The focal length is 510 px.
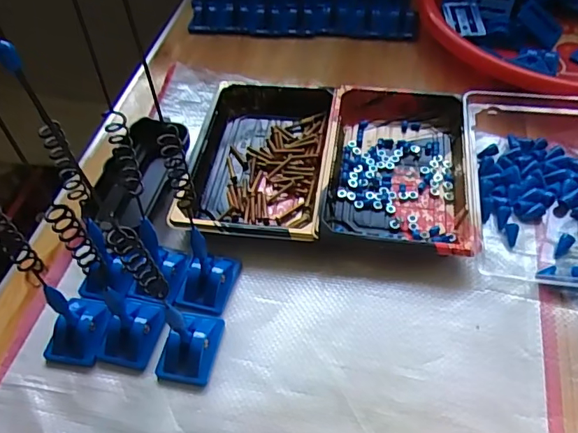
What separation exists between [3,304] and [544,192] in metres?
0.399

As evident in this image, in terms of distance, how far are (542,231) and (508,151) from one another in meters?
0.075

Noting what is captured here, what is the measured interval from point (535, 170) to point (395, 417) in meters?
0.221

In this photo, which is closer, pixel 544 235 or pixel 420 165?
pixel 544 235

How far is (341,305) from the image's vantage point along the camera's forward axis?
341mm

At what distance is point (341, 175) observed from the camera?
15.98 inches

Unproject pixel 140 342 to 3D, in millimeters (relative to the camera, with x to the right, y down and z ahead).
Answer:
(-95, 80, 325)

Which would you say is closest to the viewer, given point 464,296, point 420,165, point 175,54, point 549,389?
point 549,389

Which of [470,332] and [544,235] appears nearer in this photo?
[470,332]

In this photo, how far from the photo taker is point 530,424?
289 mm

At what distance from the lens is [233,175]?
42.1cm

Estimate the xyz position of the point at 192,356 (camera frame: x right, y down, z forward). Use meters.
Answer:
(-0.060, 0.087, 0.317)

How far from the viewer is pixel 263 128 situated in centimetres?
45.0

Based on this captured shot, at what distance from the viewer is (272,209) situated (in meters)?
0.397

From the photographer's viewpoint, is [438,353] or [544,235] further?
[544,235]

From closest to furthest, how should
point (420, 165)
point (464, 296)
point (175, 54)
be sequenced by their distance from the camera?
1. point (464, 296)
2. point (420, 165)
3. point (175, 54)

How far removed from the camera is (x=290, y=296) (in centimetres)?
35.0

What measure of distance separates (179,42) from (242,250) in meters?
0.297

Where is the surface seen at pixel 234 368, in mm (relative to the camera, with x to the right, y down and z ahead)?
(-34, 95, 319)

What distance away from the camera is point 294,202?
15.73 inches

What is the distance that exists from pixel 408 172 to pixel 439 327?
5.23 inches

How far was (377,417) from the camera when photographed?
294 mm

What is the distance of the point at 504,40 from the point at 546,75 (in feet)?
0.263
